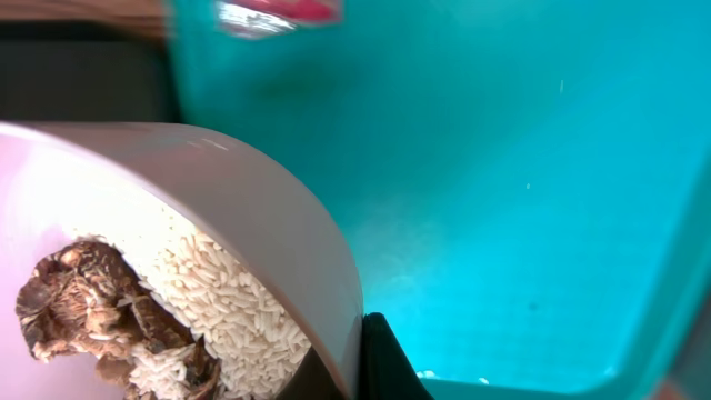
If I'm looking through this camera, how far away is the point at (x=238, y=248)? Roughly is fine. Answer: 7cm, roughly.
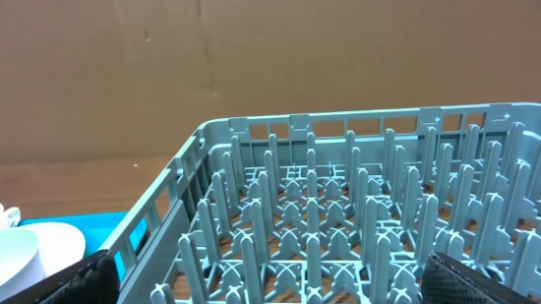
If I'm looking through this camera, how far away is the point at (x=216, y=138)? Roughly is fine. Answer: 49cm, roughly.
